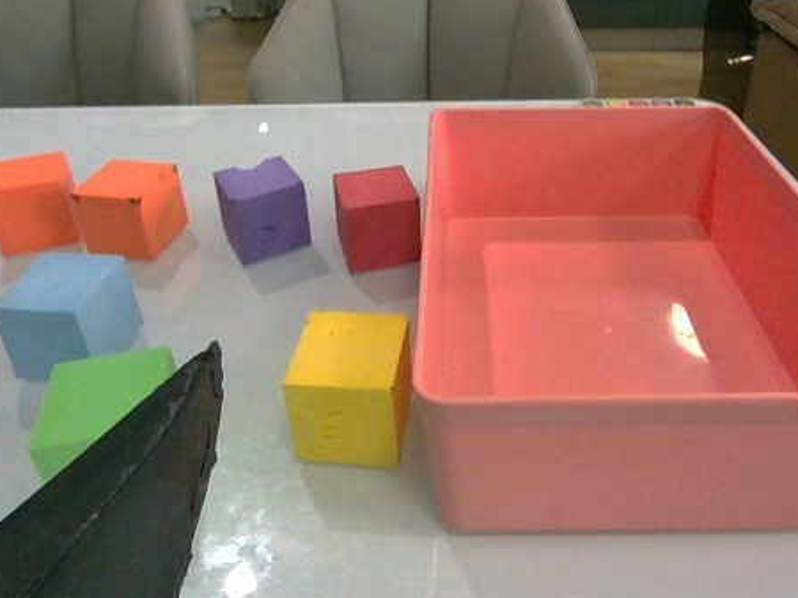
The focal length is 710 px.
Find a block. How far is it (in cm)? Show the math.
Location: (350, 366)
Edge pixels: (344, 462), (350, 314)
Size in the image = sqrt((350 - 344)^2 + (462 - 314)^2) = 148 px
Physical size ≈ 8.4 cm
Distance from the camera = focal length * physical size / size in the image = 710 * 8.4 / 148 = 40.3 cm
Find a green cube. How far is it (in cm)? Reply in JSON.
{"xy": [91, 393], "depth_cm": 36.7}
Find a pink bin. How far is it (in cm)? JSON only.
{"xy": [633, 283], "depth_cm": 55.1}
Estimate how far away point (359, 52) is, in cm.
103.9
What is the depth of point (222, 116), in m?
0.851
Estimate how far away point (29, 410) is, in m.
0.448
